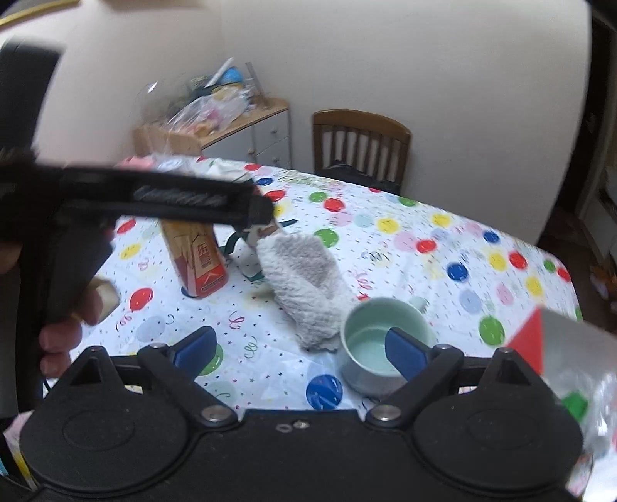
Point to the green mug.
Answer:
(382, 340)

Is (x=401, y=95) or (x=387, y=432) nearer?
(x=387, y=432)

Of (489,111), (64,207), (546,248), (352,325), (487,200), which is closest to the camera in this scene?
(64,207)

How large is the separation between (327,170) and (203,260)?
3.214ft

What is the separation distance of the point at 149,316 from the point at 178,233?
13.5 centimetres

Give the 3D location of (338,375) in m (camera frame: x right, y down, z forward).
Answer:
(0.040, 0.120, 0.295)

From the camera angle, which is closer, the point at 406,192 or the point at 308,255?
the point at 308,255

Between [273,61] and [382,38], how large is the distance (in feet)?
1.638

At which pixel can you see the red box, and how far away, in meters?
(528, 340), 0.212 meters

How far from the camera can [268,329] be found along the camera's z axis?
34.3 cm

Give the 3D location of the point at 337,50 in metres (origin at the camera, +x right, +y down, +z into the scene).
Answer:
(0.144, -0.875, 0.928)

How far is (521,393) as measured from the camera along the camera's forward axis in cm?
5.3

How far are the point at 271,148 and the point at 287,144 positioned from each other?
153 millimetres

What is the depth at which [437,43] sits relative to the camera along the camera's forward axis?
74.8cm

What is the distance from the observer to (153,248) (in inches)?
18.50

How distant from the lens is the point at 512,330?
0.320 meters

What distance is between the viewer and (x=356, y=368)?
0.237m

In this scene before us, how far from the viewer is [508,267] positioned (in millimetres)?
410

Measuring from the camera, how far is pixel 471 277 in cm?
39.8
